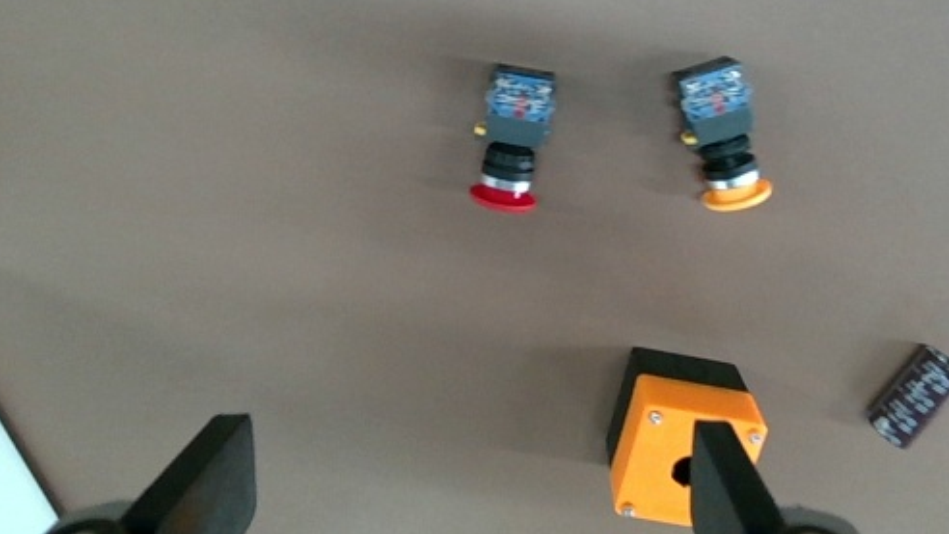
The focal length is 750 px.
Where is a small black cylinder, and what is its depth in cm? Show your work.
Location: (917, 396)
Edges: (880, 432), (946, 357)
Apparent size = √((946 - 880)² + (432 - 357)²) = 100 px
Real size ≈ 6.3 cm
Depth = focal length × real size / apparent size = 750 × 6.3 / 100 = 47.2 cm
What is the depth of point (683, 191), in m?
0.440
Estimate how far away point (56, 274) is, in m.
0.458
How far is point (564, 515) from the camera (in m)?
0.515
